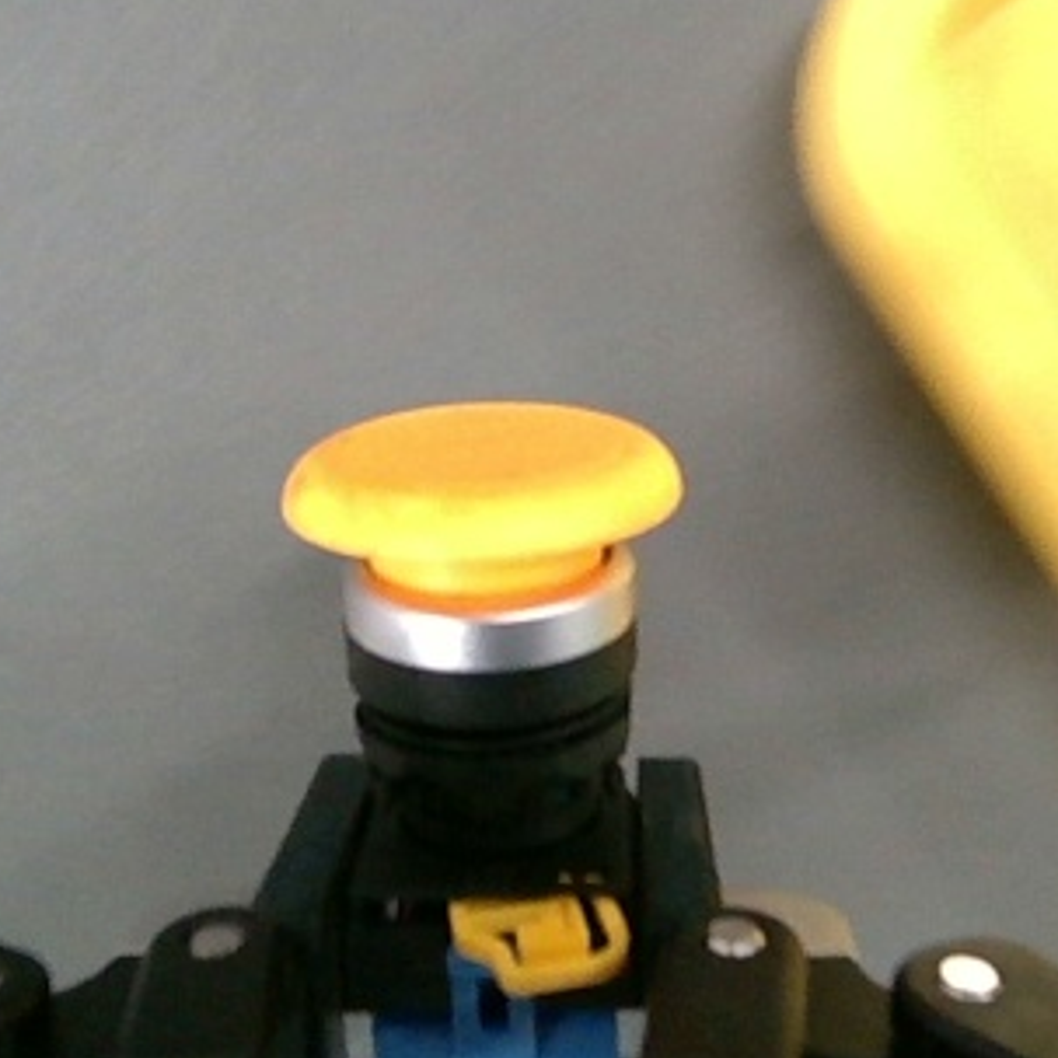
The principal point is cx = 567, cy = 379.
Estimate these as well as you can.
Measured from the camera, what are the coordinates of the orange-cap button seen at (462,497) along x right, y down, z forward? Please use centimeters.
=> (-1.0, 1.1, 12.8)
